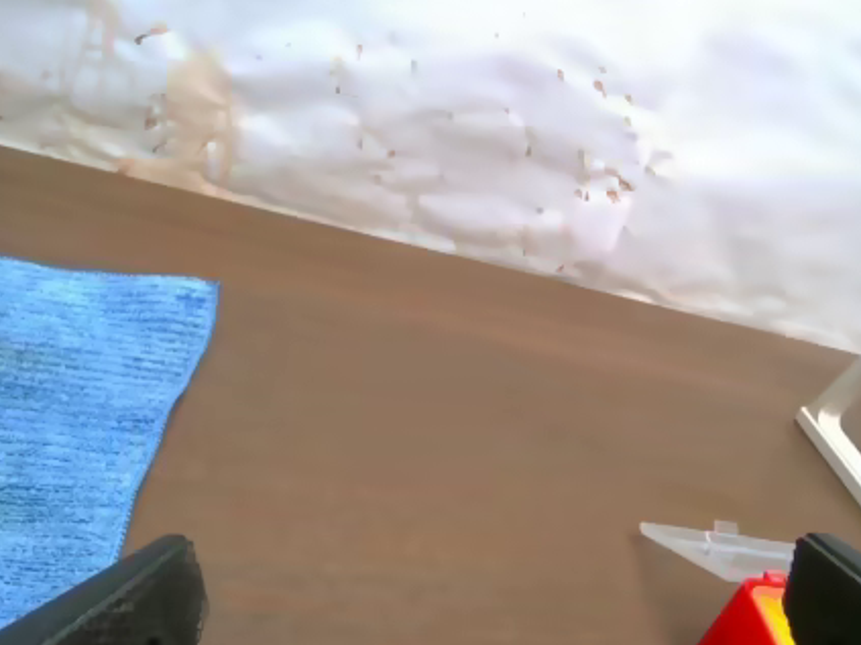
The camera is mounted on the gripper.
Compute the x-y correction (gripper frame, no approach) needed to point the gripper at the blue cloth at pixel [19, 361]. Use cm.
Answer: left by 24.6, down by 8.7
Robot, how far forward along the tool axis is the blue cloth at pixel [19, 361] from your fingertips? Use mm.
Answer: 204
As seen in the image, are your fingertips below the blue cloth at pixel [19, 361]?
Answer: yes
